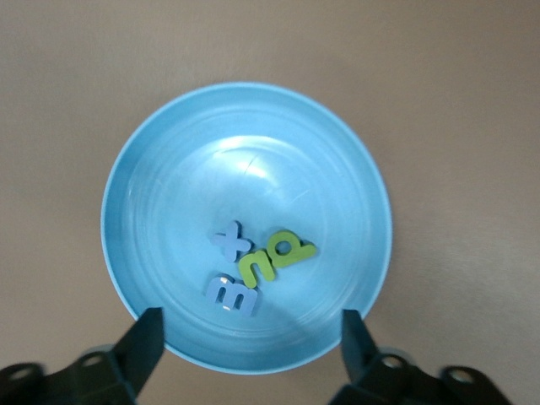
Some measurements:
What offset, measured in the gripper's frame, separates the fingertips from the blue plate at (168, 151)? Roughly is fine.
left by 0.06m, up by 0.09m and forward by 0.08m

